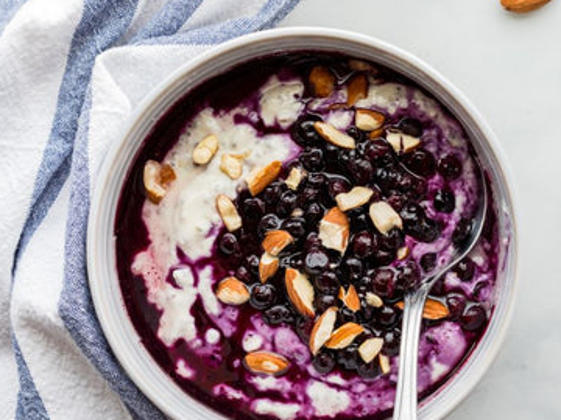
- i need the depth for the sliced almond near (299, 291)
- 56.7 cm.
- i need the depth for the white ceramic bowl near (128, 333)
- 56.4 cm.
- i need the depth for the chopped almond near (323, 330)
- 56.6 cm.
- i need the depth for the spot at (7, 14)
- 57.7 cm.
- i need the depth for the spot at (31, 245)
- 56.6 cm.
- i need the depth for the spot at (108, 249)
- 56.0 cm.
